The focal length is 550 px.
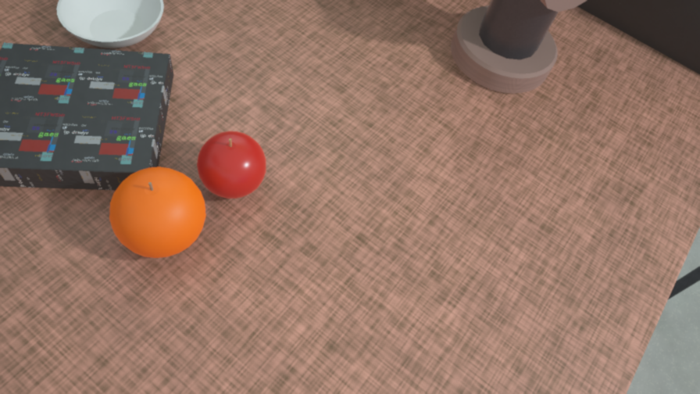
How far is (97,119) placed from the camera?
564 mm

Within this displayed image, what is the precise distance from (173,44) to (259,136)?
177 mm

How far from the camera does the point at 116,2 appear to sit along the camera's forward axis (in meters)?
0.69

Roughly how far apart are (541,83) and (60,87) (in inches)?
22.73

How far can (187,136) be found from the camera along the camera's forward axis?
61.1cm

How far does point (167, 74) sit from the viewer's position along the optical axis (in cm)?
61.7

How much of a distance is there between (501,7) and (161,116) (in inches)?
16.27

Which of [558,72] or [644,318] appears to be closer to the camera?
[644,318]

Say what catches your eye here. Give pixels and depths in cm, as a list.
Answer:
- box (80, 115): 56.4 cm
- bowl (110, 20): 68.3 cm

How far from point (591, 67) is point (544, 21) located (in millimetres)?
155

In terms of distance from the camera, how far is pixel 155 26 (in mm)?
650

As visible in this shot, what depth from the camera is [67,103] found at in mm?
570

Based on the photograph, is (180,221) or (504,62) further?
(504,62)

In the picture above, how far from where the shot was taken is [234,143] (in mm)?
536

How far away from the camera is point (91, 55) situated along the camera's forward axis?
0.61m

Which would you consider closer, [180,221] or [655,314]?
[180,221]

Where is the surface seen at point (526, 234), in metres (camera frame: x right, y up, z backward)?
(0.194, -0.041, -0.602)

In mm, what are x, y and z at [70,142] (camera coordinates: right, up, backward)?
(-276, 54, -545)
